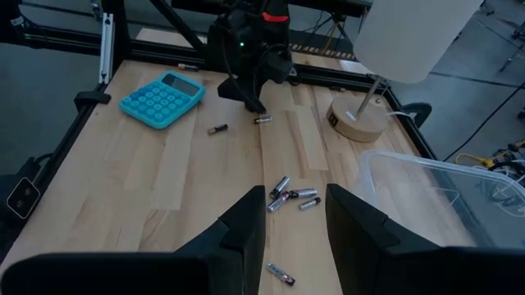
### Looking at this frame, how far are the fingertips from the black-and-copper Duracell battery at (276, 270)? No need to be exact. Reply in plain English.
About 307mm.

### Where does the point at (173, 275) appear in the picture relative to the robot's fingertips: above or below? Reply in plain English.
In the picture, the point at (173, 275) is below the robot's fingertips.

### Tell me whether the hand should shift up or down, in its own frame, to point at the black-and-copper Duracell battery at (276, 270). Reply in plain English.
Move down.

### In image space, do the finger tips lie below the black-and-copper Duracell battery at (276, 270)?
No.

